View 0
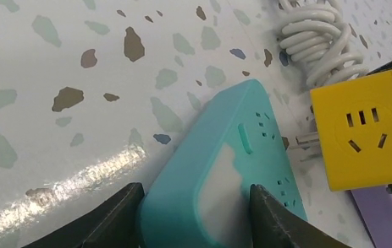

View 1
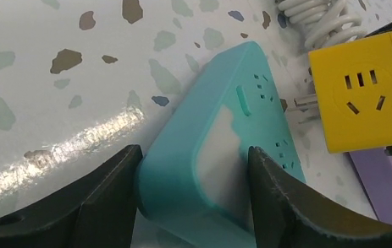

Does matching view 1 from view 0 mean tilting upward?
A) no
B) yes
A
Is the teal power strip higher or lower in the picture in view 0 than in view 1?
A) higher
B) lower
B
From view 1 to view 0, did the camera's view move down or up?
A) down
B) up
B
